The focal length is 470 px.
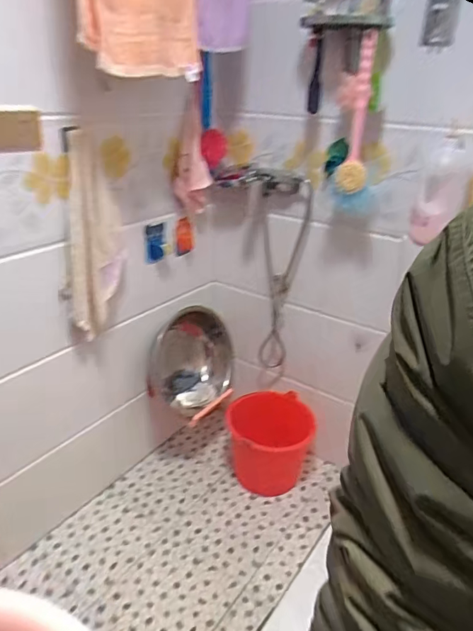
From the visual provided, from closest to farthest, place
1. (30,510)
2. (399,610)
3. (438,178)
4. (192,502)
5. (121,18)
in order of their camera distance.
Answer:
(399,610) < (121,18) < (438,178) < (192,502) < (30,510)

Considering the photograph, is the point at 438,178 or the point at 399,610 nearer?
the point at 399,610

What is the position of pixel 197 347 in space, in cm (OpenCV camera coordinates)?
(-14.4, 11.8, 176.4)

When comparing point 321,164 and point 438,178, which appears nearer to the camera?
point 438,178

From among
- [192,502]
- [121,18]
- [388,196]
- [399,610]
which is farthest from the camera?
[192,502]

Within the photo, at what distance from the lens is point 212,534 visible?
4.855ft

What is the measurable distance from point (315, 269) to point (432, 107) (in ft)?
1.923

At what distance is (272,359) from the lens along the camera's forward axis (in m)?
1.769

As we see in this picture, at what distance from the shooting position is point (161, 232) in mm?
1533

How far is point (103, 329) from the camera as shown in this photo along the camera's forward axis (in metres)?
1.404

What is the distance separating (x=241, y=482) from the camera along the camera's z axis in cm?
166.5

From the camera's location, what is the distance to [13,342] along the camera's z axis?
46.81 inches

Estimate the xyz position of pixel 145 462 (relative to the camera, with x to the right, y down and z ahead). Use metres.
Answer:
(-0.334, 0.539, 1.730)

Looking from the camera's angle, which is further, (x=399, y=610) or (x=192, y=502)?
(x=192, y=502)

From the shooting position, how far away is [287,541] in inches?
58.07

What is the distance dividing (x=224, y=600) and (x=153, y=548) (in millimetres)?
266

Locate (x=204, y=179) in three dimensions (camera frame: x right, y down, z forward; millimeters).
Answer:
(-103, -445, 1549)

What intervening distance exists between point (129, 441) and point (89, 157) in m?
1.384

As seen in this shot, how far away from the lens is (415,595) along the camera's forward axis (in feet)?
0.748

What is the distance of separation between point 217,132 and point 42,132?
69.3 centimetres

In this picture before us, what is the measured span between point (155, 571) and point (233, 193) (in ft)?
3.955

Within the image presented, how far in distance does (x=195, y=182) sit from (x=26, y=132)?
600 millimetres

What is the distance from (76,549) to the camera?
4.598 ft
